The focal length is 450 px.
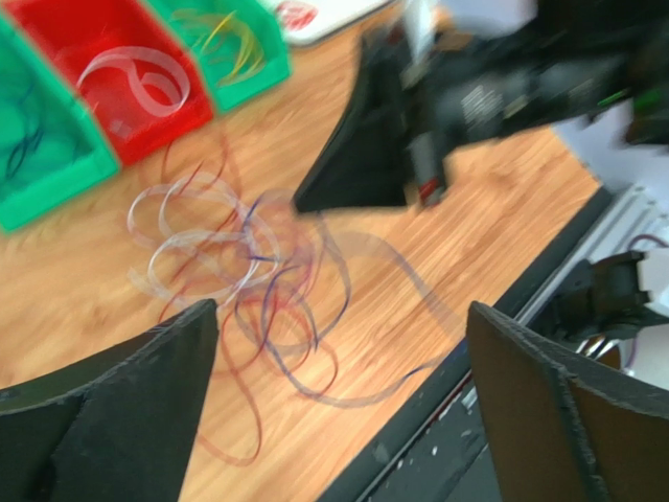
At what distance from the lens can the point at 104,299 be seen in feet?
1.47

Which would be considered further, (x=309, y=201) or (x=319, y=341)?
(x=319, y=341)

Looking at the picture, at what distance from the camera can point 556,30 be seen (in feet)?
0.73

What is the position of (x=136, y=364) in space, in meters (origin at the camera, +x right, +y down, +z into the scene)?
(-0.040, 0.023, 0.092)

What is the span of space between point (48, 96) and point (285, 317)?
1.065 feet

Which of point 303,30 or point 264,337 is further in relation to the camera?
point 303,30

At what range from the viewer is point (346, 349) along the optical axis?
0.50 m

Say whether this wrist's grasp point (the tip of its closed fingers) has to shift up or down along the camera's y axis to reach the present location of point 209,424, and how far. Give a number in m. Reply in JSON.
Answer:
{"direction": "down", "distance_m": 0.148}

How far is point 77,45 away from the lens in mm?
524

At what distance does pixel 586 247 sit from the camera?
25.96 inches

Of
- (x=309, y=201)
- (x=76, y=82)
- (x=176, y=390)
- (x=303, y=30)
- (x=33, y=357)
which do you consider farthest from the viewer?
(x=303, y=30)

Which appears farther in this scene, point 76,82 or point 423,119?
point 76,82

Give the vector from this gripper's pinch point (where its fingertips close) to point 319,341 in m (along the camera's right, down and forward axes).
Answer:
(-0.019, 0.080, 0.348)

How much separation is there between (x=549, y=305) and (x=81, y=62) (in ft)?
2.14

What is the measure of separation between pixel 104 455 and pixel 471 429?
50.4 cm

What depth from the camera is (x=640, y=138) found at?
0.24 meters

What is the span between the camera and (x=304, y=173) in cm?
56.4

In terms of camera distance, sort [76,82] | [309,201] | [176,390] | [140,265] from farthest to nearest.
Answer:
[76,82]
[140,265]
[309,201]
[176,390]

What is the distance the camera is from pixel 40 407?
0.211ft

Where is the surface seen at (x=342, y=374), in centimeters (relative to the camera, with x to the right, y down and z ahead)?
(0.9, 13.5, 49.2)

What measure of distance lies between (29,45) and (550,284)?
66.0cm

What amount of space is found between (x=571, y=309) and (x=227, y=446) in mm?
441

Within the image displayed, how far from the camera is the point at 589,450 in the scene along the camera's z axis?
0.07 metres

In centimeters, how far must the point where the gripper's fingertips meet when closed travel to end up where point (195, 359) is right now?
4.8

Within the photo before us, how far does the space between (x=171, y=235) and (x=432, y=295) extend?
1.026 ft

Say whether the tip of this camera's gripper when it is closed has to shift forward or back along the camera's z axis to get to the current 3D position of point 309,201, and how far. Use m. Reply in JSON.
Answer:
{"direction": "forward", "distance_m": 0.149}

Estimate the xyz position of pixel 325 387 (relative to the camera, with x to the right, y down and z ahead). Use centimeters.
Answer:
(-0.9, 14.6, 48.2)
